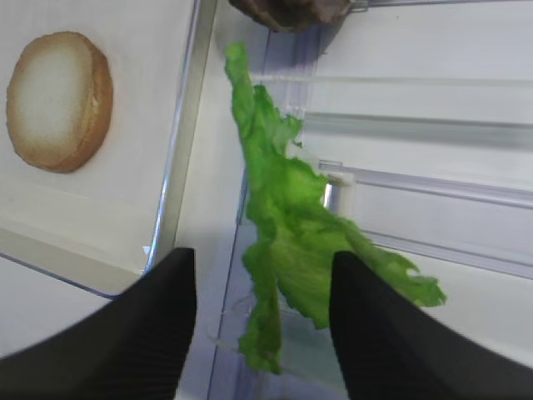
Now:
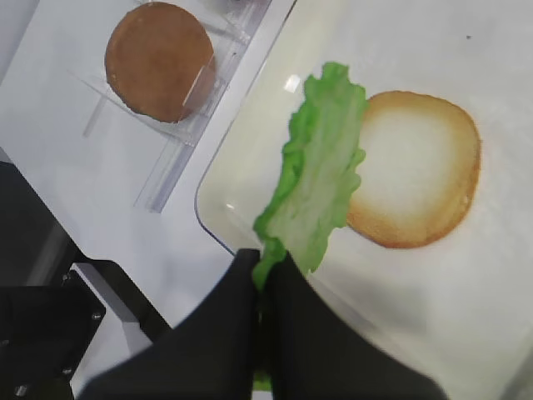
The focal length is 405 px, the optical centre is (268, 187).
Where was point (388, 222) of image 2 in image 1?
[53, 147]
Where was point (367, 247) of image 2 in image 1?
[62, 180]
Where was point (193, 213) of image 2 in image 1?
out of view
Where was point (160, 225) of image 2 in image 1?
out of view
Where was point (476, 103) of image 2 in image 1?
[100, 29]
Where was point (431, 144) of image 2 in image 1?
[65, 70]
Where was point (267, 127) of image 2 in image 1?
out of view
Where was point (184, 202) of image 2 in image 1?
out of view
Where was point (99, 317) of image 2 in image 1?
out of view
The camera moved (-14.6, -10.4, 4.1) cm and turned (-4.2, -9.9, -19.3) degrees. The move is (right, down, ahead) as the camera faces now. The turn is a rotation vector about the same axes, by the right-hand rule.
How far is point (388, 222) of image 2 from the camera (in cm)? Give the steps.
In image 1: (53, 147)
Lens distortion: small
Without the rotation = (53, 147) rotated by (4.2, 9.9, 19.3) degrees = (160, 67)
Shift in x = 160 - 388 = -228 px
Pixels from centre = 160 - 268 = -108 px
Depth = (focal length * move right - pixels from centre * move ahead) / shift = (405 * (-14.6) - (-108) * 4.1) / (-228) = (-5913 - (-442.8)) / (-228) = -5470.2 / (-228) = 24.0 cm
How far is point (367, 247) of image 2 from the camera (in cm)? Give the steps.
In image 1: (62, 180)
Lens distortion: small
Without the rotation = (62, 180) rotated by (4.2, 9.9, 19.3) degrees = (159, 99)
Shift in x = 159 - 367 = -208 px
Pixels from centre = 159 - 268 = -109 px
Depth = (focal length * move right - pixels from centre * move ahead) / shift = (405 * (-14.6) - (-109) * 4.1) / (-208) = (-5913 - (-446.9)) / (-208) = -5466.1 / (-208) = 26.3 cm
